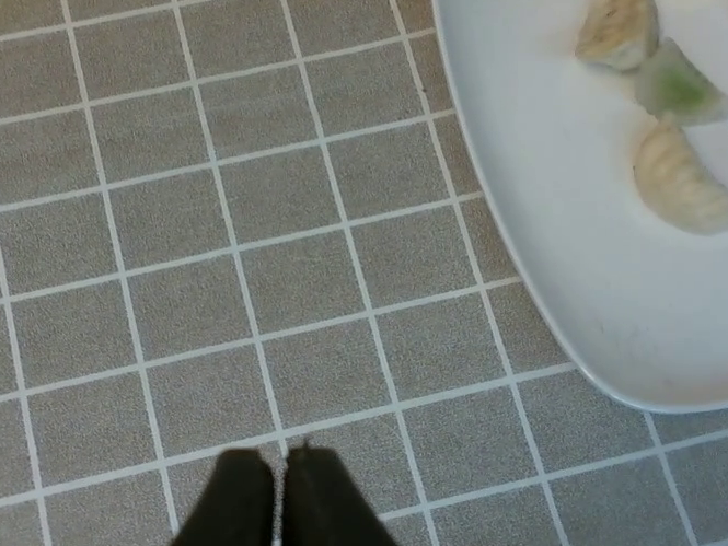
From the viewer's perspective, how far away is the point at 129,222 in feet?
1.33

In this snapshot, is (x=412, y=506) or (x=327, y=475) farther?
(x=412, y=506)

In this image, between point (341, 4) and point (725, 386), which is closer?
point (725, 386)

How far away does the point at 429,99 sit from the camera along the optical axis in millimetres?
440

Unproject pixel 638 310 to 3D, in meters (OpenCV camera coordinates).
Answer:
(0.108, 0.015, 0.407)

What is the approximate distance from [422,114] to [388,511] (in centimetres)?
17.1

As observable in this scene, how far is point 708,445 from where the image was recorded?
405mm

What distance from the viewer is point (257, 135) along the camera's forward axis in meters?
0.42

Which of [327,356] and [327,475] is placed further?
[327,356]

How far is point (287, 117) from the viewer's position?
1.406ft

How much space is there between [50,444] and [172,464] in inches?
1.89

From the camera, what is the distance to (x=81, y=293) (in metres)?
0.39

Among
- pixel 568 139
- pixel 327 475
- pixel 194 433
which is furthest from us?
pixel 568 139

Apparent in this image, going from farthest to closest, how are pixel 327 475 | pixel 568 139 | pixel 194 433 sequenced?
pixel 568 139, pixel 194 433, pixel 327 475

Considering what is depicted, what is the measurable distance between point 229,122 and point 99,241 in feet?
0.25

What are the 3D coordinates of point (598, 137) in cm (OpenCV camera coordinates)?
(9.7, -5.7, 42.8)

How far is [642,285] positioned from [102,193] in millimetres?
224

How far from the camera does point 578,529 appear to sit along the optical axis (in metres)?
0.39

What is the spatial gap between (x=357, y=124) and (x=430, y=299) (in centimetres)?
8.4

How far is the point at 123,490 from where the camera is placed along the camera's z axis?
14.69 inches

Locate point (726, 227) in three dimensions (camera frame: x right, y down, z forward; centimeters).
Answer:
(14.5, -1.9, 41.8)

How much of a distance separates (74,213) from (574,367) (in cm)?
21.4

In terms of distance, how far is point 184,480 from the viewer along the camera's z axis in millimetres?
377
